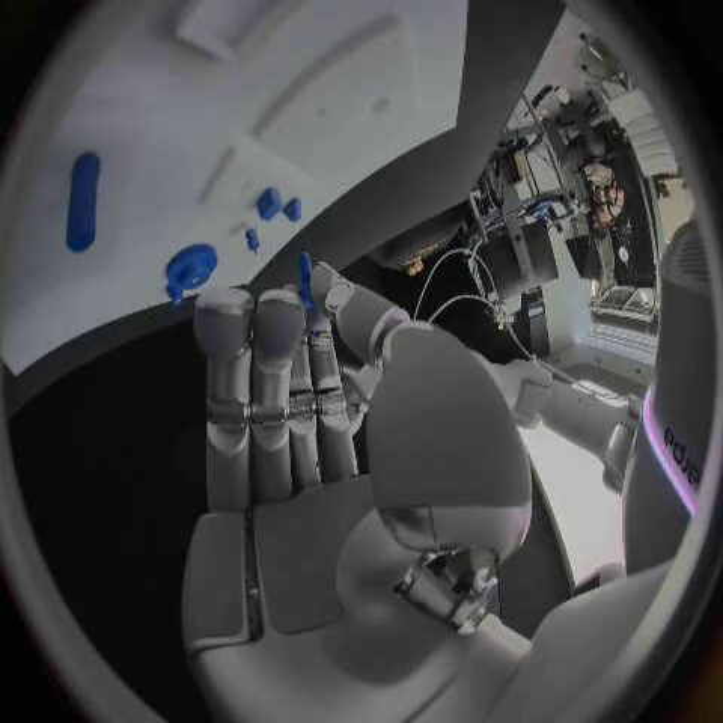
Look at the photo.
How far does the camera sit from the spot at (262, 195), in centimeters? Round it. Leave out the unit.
16
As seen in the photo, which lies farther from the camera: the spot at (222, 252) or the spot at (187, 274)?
spot at (222, 252)
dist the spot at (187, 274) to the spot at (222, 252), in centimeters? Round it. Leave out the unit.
5
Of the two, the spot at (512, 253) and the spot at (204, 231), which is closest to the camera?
spot at (204, 231)
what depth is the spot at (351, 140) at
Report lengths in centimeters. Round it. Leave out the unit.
14
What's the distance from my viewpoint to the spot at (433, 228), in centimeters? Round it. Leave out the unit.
122
